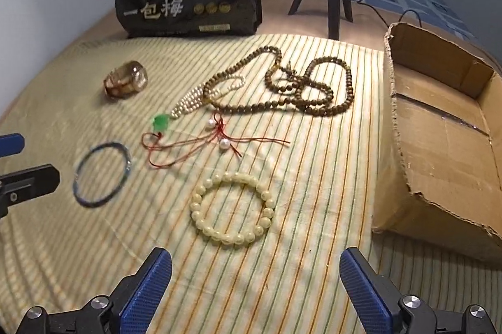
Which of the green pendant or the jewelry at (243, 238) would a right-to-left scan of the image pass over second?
The green pendant
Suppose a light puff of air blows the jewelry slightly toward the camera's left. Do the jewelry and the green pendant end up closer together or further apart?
Closer together
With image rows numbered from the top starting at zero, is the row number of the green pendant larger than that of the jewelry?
No
